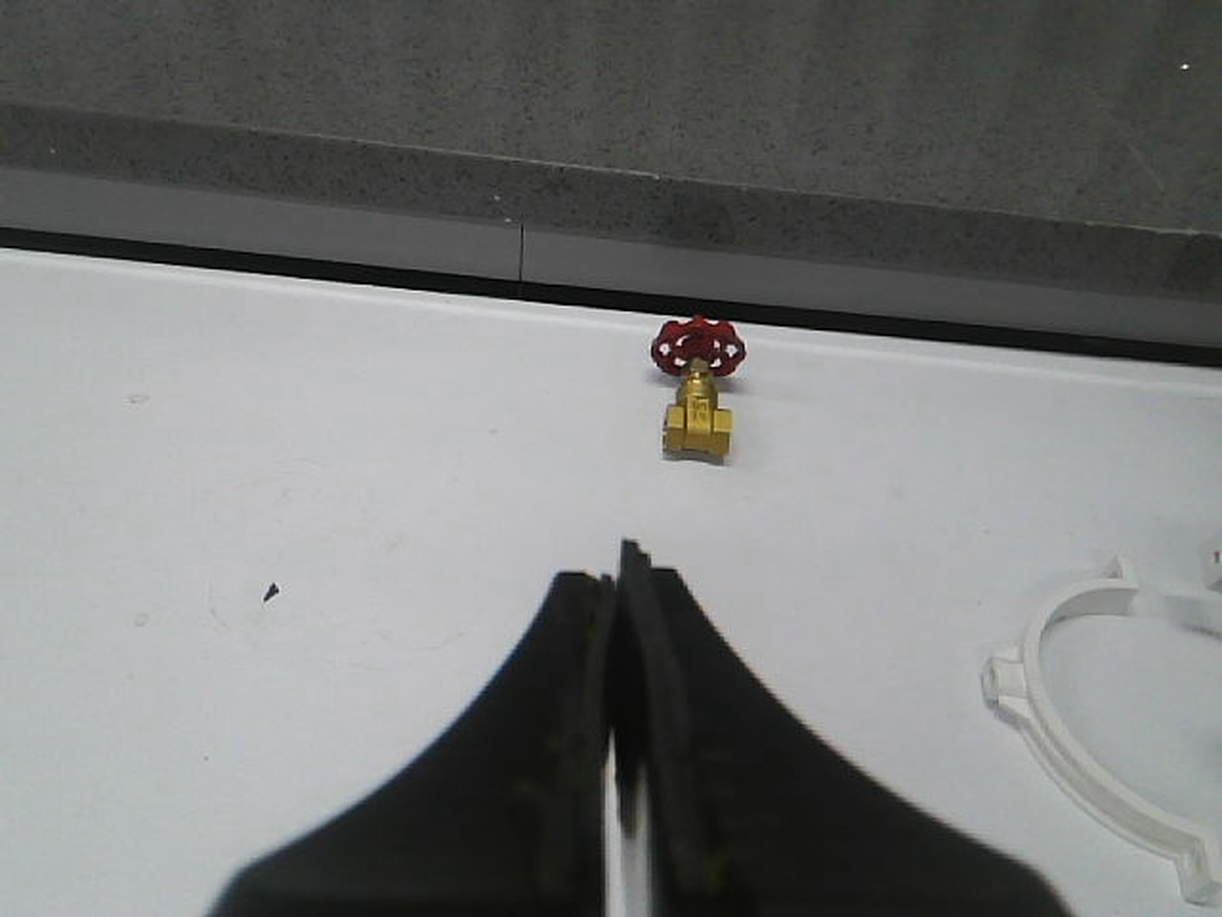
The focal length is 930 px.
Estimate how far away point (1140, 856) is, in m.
0.354
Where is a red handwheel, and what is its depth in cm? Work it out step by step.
Position in the image: (697, 339)
Edge pixels: (653, 345), (743, 345)
Span in pixels = 743 - 653 = 90 px
Real span: about 5.0 cm
Distance from the camera = focal length * real span / span in pixels = 930 * 5.0 / 90 = 51.7 cm
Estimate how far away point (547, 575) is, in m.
0.427
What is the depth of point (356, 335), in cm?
54.0
